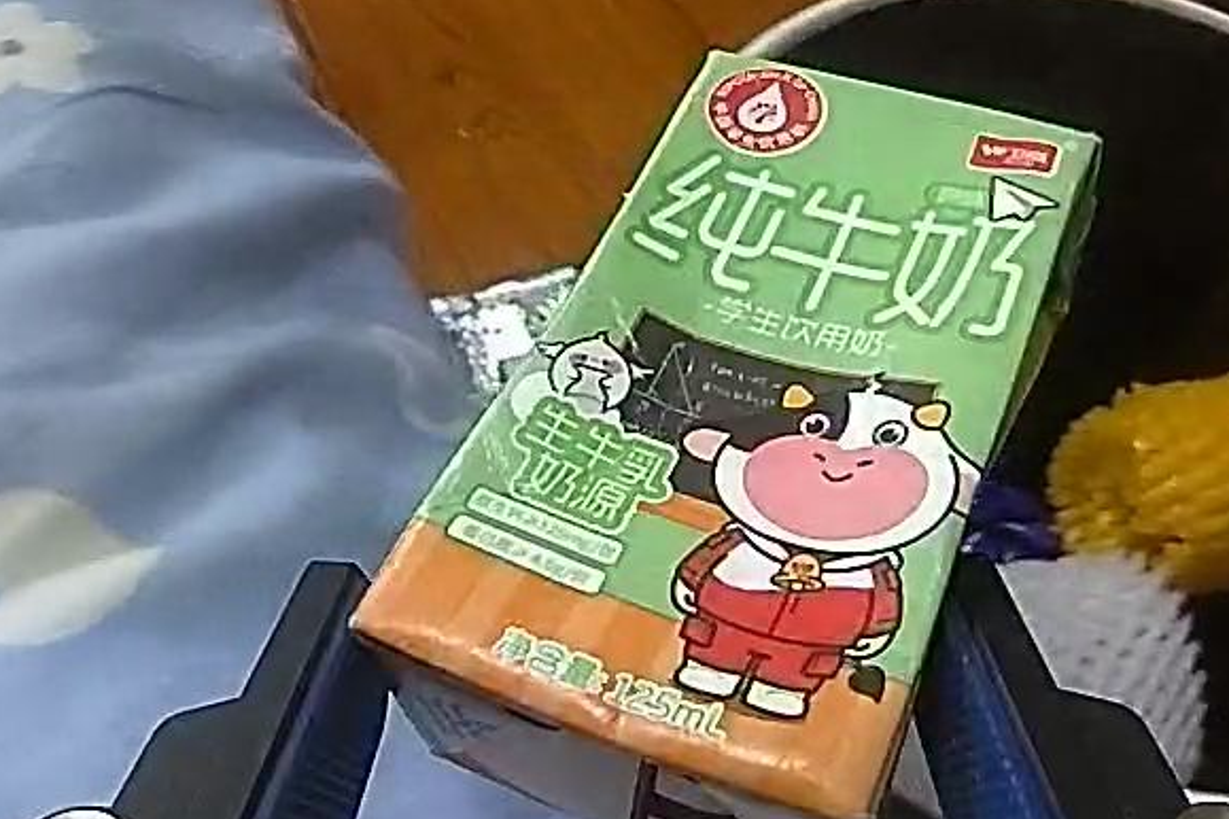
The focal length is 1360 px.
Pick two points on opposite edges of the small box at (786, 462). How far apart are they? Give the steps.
Real span ~ 3.8 cm
Edges: (527, 369), (963, 526)
Apparent span = sqrt((963 - 527)**2 + (526 - 369)**2) = 463 px
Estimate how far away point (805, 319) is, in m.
0.12
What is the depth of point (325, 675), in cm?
10.0
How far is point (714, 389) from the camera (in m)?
0.11
